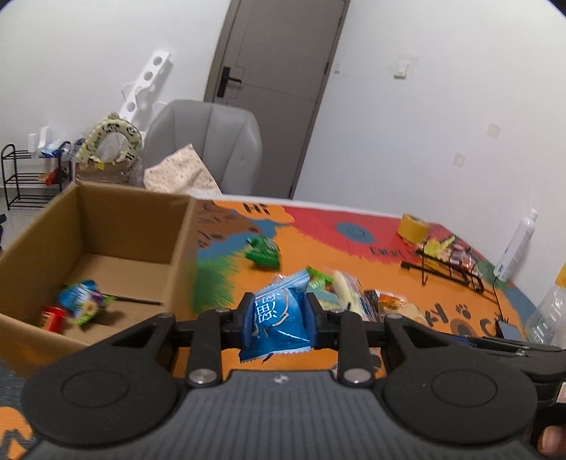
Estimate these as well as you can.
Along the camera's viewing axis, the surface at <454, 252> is 577 mm out.
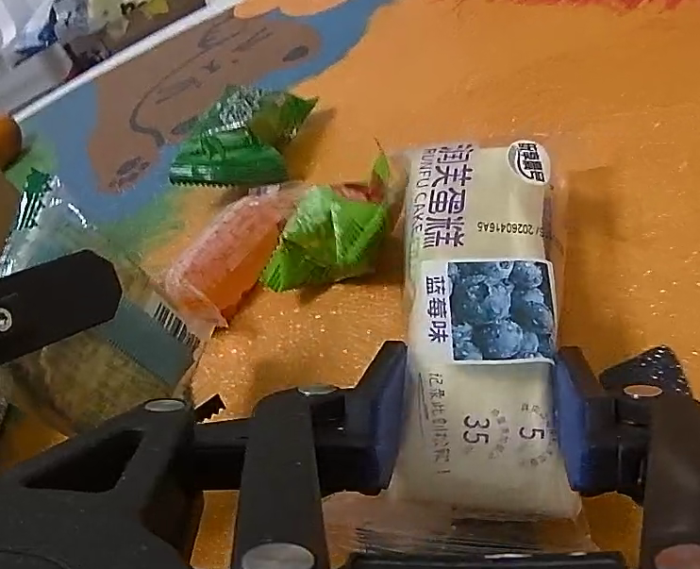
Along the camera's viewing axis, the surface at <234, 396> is 227 mm out.
